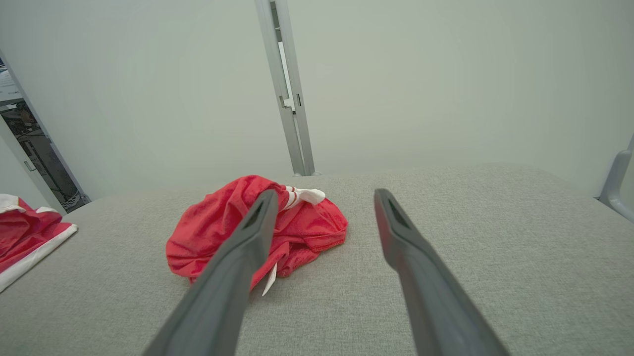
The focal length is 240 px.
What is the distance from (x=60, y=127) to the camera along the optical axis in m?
0.896

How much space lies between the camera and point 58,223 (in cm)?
45.3

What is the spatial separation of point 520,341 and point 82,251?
58.5 centimetres

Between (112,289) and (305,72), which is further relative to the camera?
(305,72)

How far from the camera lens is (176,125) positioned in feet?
2.726

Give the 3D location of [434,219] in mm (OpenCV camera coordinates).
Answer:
(158, 58, 332)

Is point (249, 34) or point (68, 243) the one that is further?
point (249, 34)

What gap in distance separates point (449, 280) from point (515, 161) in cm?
87.6

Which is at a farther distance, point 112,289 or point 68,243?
point 68,243

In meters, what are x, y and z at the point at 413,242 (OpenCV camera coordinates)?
(0.032, 0.022, 0.081)

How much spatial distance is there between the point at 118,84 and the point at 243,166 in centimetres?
49.2

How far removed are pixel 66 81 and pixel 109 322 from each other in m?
0.978

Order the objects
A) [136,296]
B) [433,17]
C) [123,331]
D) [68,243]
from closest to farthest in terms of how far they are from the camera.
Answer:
[123,331]
[136,296]
[68,243]
[433,17]

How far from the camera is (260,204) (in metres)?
0.099

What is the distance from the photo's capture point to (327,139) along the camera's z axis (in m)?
0.784

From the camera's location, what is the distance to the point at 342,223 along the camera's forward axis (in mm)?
333

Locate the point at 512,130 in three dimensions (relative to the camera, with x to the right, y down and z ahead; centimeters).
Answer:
(56.4, -13.6, 69.7)

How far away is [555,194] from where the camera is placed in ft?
1.171

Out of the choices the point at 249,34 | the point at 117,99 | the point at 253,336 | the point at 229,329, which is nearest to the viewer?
the point at 229,329

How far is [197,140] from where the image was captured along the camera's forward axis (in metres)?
0.847

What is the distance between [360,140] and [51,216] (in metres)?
0.751

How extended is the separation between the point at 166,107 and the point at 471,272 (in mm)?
929

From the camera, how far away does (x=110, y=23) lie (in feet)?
2.314
